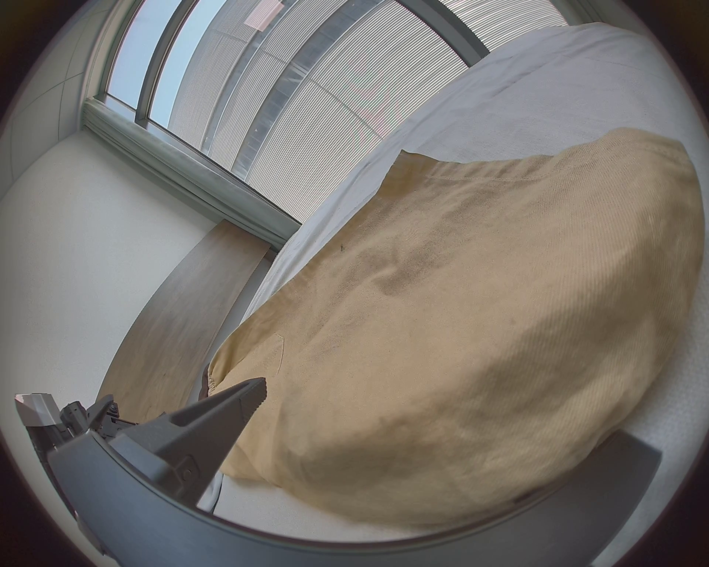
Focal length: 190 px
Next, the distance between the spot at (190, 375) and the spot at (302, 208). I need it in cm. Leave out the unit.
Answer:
110.9
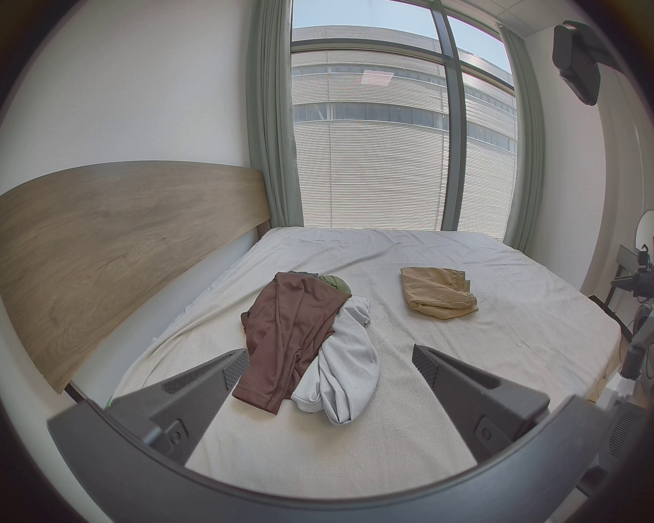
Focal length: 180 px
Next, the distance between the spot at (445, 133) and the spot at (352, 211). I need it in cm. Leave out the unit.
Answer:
112.8
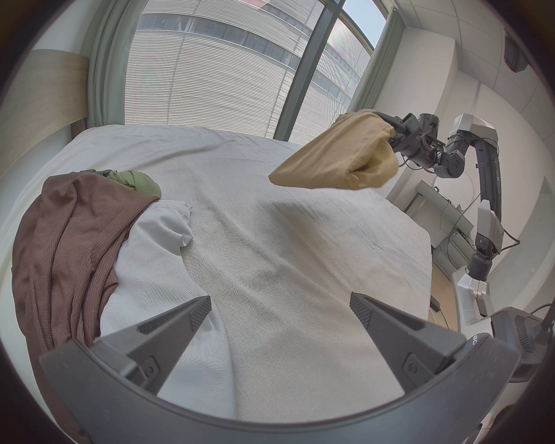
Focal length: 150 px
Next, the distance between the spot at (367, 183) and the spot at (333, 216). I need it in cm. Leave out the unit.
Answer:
26.6
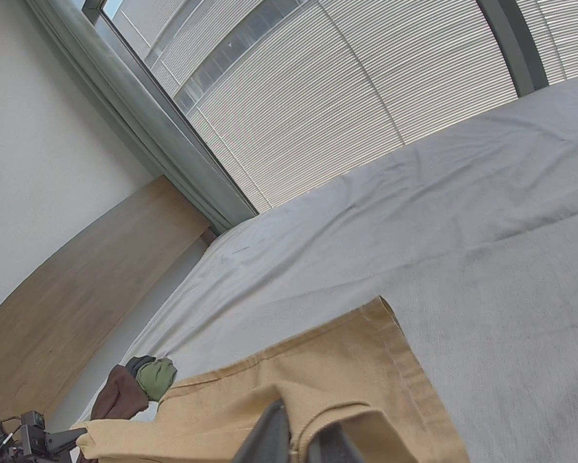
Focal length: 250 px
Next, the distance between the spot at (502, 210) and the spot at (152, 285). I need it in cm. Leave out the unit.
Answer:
121.9
